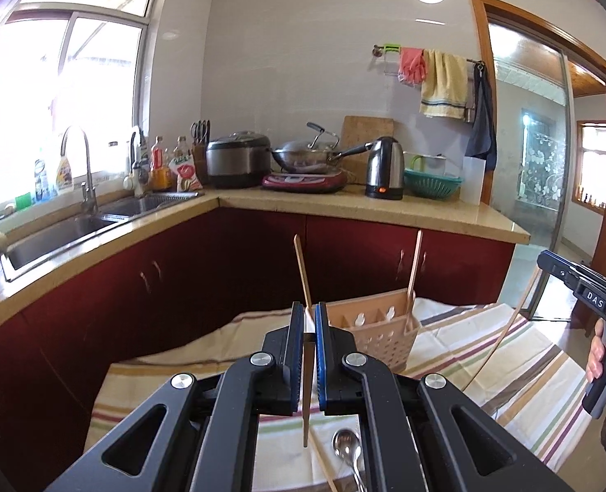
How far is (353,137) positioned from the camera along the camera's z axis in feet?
3.851

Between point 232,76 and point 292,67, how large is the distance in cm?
40.6

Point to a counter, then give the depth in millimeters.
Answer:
[392, 213], 721 millimeters

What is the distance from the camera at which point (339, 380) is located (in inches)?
2.73

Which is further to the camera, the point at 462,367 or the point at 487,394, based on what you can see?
the point at 462,367

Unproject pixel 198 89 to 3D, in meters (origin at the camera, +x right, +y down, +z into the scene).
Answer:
(-0.697, -1.033, 1.340)

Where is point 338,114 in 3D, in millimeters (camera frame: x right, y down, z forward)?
(182, -687, 1185)

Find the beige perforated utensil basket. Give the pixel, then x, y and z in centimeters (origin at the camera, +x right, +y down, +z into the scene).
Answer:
[385, 332], at (11.7, 12.2, 32.9)

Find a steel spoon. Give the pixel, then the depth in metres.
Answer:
[349, 447], 0.256 metres

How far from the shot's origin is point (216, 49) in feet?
4.035

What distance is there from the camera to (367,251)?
79.5 cm

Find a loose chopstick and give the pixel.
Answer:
(329,476)

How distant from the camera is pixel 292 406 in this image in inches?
2.49

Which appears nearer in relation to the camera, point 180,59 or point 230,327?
point 230,327

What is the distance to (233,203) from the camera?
35.16 inches

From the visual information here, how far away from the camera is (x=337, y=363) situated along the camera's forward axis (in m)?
0.077

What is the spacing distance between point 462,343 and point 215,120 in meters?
1.682

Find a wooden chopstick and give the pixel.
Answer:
(305, 398)

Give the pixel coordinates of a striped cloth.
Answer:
(514, 373)

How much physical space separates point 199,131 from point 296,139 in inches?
20.56

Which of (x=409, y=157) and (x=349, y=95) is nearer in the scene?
(x=409, y=157)

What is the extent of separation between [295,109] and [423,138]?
2.275 feet

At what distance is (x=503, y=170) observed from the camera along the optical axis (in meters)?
1.074
